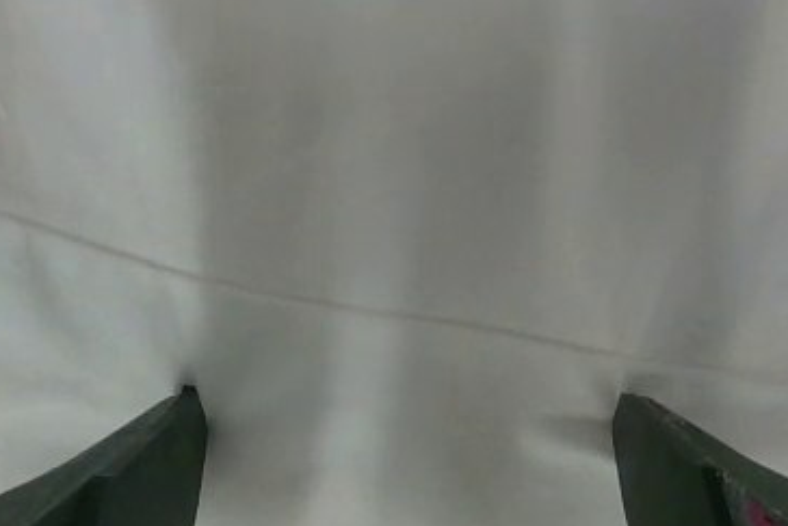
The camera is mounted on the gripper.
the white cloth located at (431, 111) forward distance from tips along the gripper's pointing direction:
25 millimeters
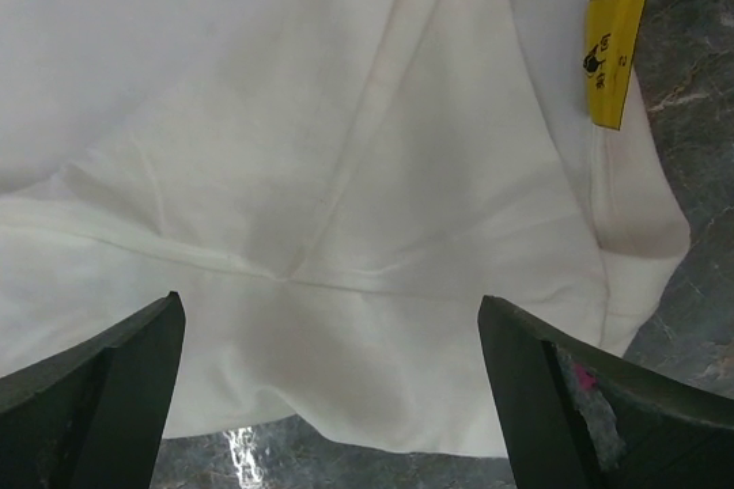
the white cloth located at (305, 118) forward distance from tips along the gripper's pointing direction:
84 millimeters
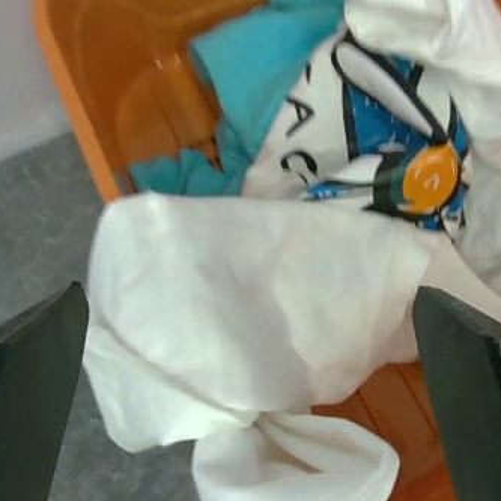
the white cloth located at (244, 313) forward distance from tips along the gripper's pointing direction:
56 millimeters
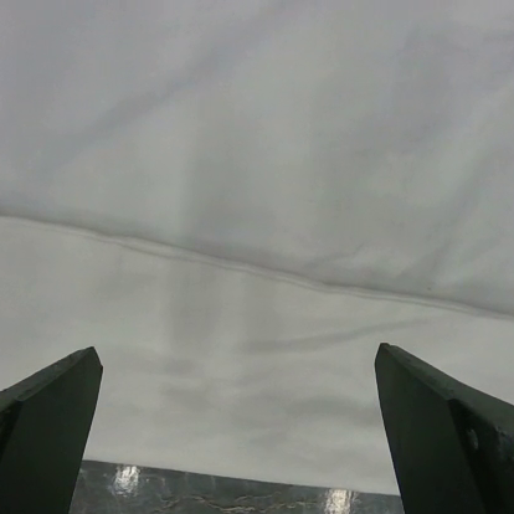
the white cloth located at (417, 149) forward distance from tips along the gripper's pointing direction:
138 millimeters
